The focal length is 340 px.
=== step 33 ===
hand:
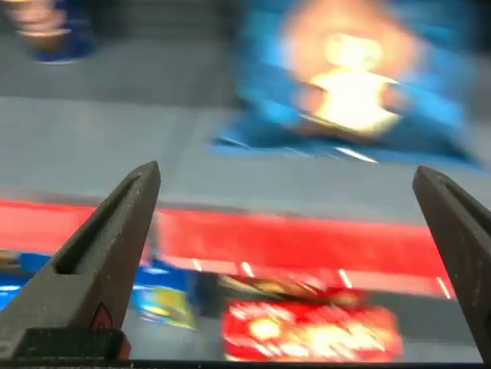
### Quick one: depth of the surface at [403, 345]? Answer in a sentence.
Seen from the camera, the surface at [403, 345] lies at a depth of 54.0 cm.

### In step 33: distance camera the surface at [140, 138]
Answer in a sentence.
Measured from the camera, the surface at [140, 138] is 30.0 cm away.

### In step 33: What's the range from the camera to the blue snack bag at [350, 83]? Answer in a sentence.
The camera is separated from the blue snack bag at [350, 83] by 22.6 cm.

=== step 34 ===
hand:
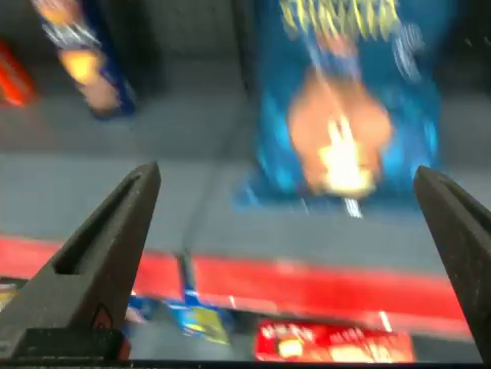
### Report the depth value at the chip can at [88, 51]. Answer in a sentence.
The distance between the lens and the chip can at [88, 51] is 42.3 cm.

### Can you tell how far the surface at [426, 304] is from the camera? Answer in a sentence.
The depth of the surface at [426, 304] is 25.5 cm.

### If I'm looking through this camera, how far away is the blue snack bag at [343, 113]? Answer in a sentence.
Along the camera's viewing axis, the blue snack bag at [343, 113] is 26.1 cm out.

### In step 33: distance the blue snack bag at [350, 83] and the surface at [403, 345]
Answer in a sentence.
The distance from the blue snack bag at [350, 83] to the surface at [403, 345] is 49.4 cm.

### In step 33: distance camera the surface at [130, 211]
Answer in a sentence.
The estimated depth of the surface at [130, 211] from the camera is 9.9 cm.

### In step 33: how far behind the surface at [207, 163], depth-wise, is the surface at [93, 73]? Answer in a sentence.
Measured from the camera, the surface at [93, 73] sits behind the surface at [207, 163] by 11.1 cm.

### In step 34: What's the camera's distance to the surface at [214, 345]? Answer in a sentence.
Measured from the camera, the surface at [214, 345] is 63.2 cm away.

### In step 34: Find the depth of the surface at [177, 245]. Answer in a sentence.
The camera is separated from the surface at [177, 245] by 31.1 cm.

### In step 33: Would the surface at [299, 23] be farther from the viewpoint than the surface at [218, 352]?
Nope.

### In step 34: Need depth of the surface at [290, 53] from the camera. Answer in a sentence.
Along the camera's viewing axis, the surface at [290, 53] is 27.1 cm out.

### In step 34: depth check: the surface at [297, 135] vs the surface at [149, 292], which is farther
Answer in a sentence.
Of the surface at [297, 135] and the surface at [149, 292], the camera is farther from the surface at [149, 292].

